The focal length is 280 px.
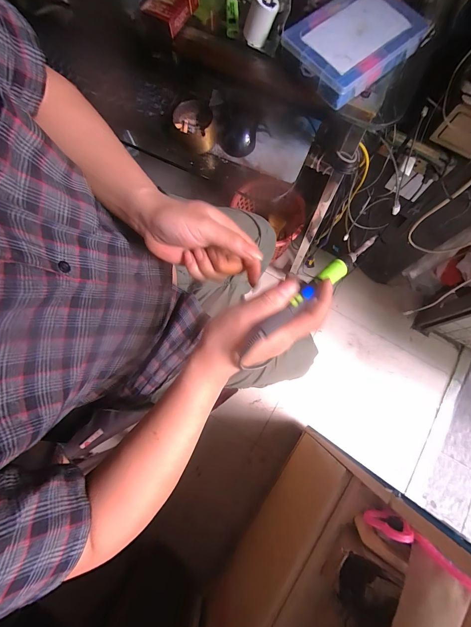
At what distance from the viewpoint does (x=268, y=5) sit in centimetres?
40.9

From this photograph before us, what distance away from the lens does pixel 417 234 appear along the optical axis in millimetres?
769

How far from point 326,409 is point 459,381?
22.76 inches

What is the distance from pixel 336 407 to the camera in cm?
111.3

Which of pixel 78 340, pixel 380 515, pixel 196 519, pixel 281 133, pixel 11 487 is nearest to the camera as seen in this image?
pixel 11 487

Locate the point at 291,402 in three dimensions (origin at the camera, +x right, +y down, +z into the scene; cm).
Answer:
(22.8, 35.9, 112.6)

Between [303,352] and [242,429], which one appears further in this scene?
[242,429]

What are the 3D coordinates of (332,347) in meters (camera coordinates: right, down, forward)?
(0.414, 0.143, 1.166)

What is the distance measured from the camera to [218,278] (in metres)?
0.356

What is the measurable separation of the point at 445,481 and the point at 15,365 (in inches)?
60.84

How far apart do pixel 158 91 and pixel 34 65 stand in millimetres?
342

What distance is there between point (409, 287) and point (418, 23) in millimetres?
942

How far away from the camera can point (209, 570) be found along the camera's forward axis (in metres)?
0.897

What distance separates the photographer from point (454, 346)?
114.3 cm

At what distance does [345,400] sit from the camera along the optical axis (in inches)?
43.91

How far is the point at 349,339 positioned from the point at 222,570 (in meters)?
0.912

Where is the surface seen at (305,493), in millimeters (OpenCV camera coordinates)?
(196, 496, 768)

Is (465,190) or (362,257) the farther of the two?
(362,257)

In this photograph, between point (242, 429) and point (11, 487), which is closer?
point (11, 487)

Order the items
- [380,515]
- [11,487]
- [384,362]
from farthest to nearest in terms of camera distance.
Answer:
[384,362] → [380,515] → [11,487]

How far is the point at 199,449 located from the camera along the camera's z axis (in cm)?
112.3

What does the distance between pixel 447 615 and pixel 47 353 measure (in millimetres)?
596

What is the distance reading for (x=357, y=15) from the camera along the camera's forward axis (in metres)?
0.417
